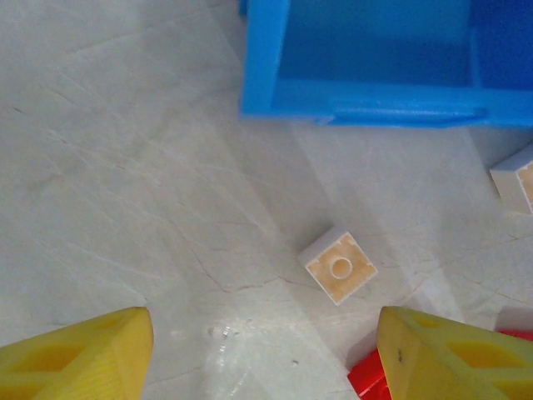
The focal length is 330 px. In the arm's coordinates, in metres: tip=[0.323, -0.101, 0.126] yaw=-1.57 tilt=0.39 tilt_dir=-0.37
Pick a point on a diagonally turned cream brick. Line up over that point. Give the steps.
Diagonally turned cream brick: pixel (340, 267)
Where the gripper would land: (236, 243)
Gap right in the picture ≈ 0.058 m
Gap up in the picture ≈ -0.011 m
Picture right, in the arm's axes = (cos(yaw), sin(yaw)) = (cos(-1.57), sin(-1.57)) = (0.001, -1.000)
Picture up, in the arm's axes = (-sin(yaw), cos(yaw)) = (1.000, 0.001)
Move = gap right × picture right + gap up × picture up = 0.058 × (0.001, -1.000) + (-0.011) × (1.000, 0.001) = (-0.011, -0.058) m
New position = tip + move = (0.323, -0.101) + (-0.011, -0.058) = (0.312, -0.159) m
Distance to move = √((-0.011)² + (-0.058)²) = 0.059 m
Lined up to begin with (within 0.02 m)? 0.059 ≥ 0.02, so no
